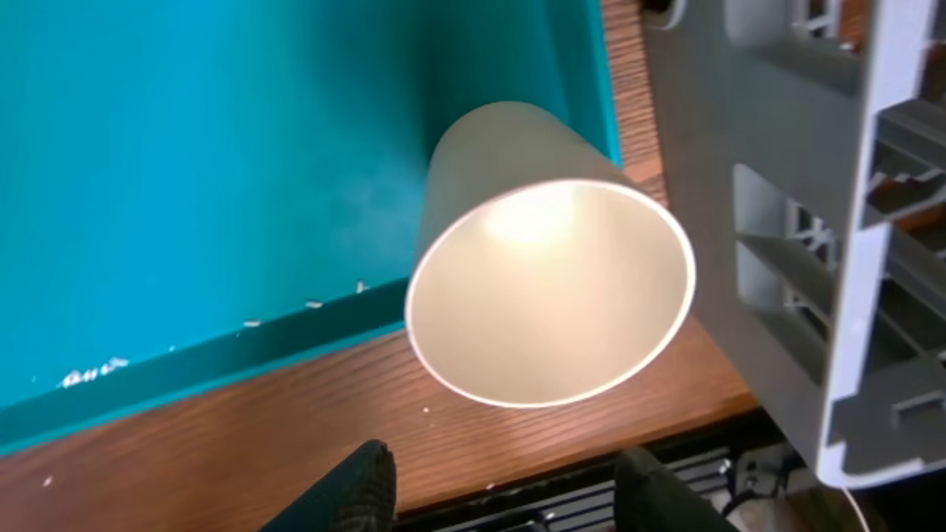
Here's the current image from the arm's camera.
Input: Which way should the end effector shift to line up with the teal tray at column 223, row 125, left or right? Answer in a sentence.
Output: In this image, the teal tray at column 223, row 125 sits on the gripper's left.
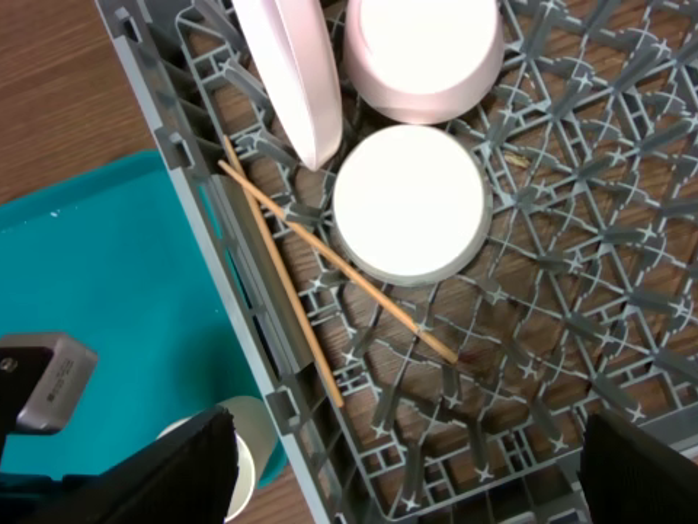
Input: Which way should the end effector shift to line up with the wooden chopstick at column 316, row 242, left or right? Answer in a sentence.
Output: In this image, the wooden chopstick at column 316, row 242 sits on the gripper's left.
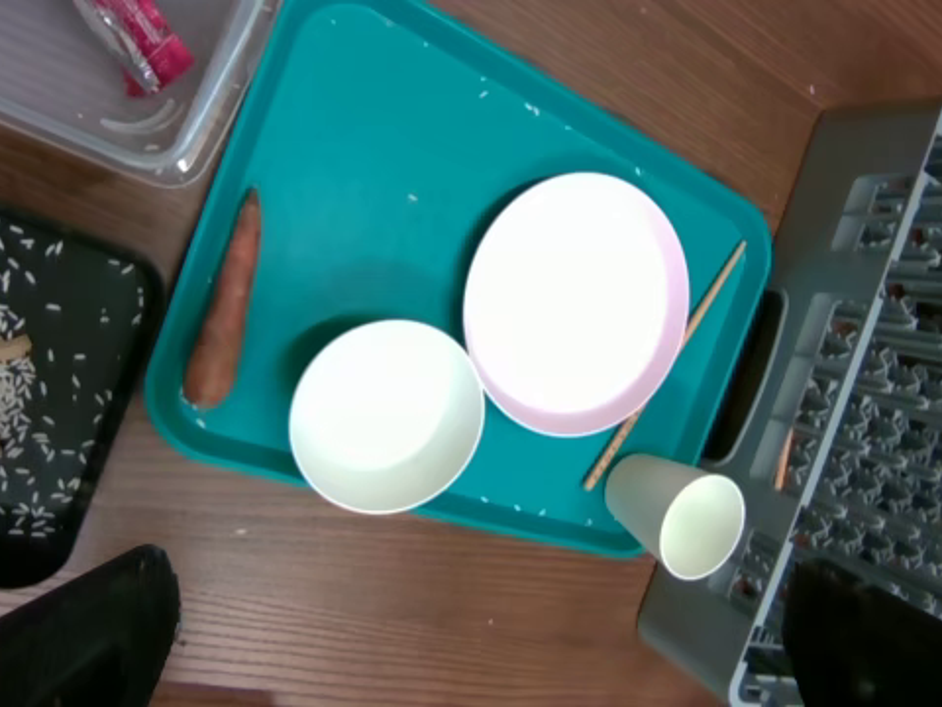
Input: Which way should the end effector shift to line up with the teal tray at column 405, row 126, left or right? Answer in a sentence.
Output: In this image, the teal tray at column 405, row 126 sits on the gripper's left.
